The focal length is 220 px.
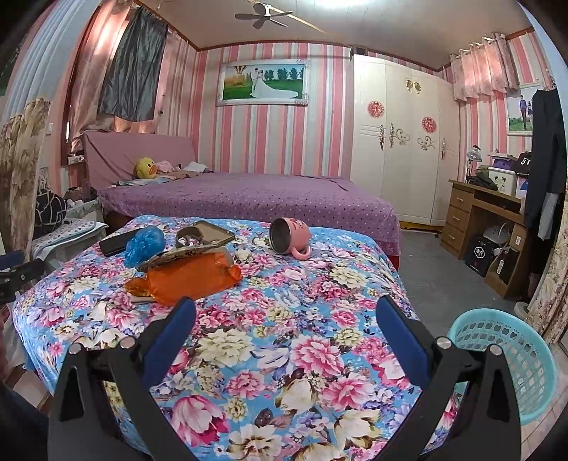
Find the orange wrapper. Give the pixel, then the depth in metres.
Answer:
(188, 277), 0.293 metres

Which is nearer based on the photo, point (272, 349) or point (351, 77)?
point (272, 349)

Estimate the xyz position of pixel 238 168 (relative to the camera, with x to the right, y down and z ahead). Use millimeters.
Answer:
(-658, -922, 2999)

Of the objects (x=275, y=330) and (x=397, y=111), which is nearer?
(x=275, y=330)

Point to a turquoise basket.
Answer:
(511, 358)

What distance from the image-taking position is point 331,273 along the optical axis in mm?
381

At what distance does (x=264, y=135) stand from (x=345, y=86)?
1391mm

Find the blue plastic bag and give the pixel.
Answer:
[144, 245]

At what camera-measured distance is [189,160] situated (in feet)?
9.181

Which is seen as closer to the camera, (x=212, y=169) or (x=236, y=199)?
(x=236, y=199)

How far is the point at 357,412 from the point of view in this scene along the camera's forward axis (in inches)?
5.61

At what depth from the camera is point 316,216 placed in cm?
111.9

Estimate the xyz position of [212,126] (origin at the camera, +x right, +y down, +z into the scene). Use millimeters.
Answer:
(-1059, -1559, 2819)

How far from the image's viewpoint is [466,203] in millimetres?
1528

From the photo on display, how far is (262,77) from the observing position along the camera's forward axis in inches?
99.71

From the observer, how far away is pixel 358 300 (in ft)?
1.025

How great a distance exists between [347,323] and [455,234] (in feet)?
7.133

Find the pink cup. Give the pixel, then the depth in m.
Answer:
[289,236], 0.440 m

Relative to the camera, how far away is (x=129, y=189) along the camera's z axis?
130.7 centimetres

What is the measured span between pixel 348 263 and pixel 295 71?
3121 millimetres

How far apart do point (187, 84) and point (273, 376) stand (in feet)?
11.756
